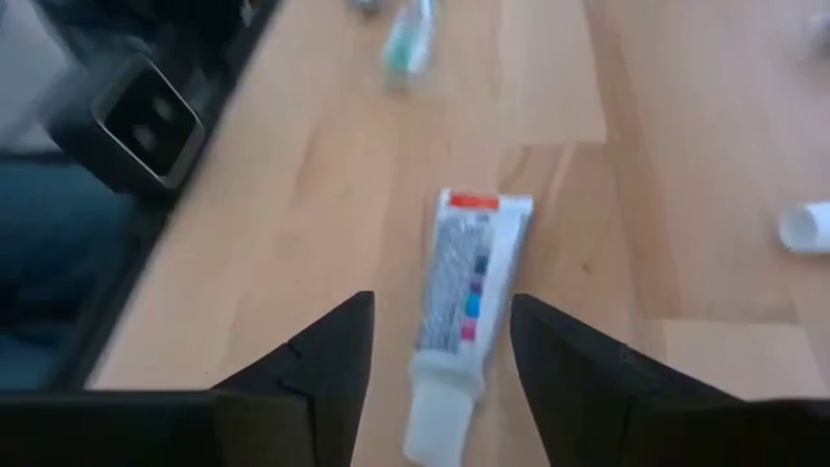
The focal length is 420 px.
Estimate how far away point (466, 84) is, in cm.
21.2
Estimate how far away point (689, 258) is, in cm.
14.5
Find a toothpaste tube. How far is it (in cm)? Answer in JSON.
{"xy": [463, 292], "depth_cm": 13.0}
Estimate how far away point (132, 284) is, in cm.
17.8
